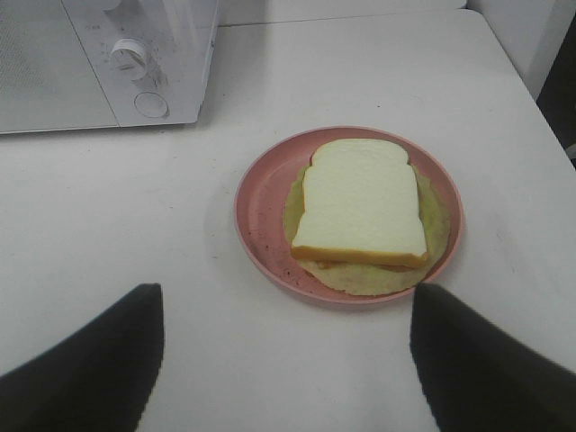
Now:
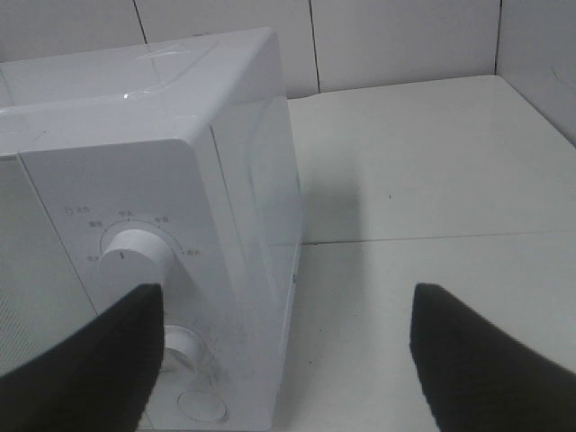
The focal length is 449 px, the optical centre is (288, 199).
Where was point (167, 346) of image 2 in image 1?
[127, 48]
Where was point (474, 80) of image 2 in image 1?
out of view
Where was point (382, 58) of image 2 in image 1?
out of view
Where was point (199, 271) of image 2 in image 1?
out of view
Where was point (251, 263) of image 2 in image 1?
[176, 2]
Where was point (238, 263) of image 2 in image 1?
out of view
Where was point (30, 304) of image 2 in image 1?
[26, 24]
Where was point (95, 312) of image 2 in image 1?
[73, 29]
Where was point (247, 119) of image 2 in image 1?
out of view
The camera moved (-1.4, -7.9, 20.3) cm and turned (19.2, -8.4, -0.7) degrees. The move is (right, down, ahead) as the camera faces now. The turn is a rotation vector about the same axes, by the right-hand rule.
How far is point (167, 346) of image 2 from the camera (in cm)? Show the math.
Same point in image 1: (127, 48)
Lens distortion: small
Corrected for the turn = (127, 48) rotated by (-19.2, 8.4, 0.7) degrees = (206, 205)
Disparity in y = 205 − 346 = -141 px
Pixels from centre = 205 − 199 = 6 px
Depth = (focal length × move down − pixels from centre × move ahead) / disparity = (449 × (-7.9) − 6 × 20.3) / (-141) = (-3547.1 − 121.8) / (-141) = -3668.9 / (-141) = 26.0 cm
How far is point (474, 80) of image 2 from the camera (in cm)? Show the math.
Same point in image 1: out of view, so can't triangulate
Depth ≈ 100.8 cm
